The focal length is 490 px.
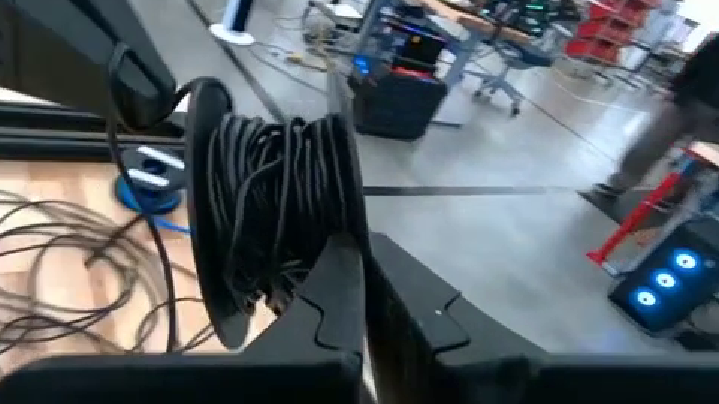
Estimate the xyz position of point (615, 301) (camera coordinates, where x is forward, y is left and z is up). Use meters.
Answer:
(2.486, -1.235, -0.479)

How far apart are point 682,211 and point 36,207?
3.067 m

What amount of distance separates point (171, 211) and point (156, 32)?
267.5 cm

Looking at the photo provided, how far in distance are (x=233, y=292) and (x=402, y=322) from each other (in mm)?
64

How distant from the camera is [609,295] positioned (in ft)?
8.183

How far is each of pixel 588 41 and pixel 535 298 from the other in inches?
150.12

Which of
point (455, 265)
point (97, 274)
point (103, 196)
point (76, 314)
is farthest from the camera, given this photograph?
point (455, 265)

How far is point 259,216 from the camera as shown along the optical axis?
120mm

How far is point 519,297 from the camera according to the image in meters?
2.161

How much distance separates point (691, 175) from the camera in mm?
2705

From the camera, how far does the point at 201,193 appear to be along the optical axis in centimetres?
12.1

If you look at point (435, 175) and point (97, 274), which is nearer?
point (97, 274)

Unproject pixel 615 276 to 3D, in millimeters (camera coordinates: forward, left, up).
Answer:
(2691, -1341, -386)

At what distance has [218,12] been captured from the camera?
10.997 feet

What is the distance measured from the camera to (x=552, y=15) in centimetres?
341.6

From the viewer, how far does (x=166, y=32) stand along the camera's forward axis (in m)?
2.761

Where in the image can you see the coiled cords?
[278, 201]

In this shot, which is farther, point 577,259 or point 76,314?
point 577,259
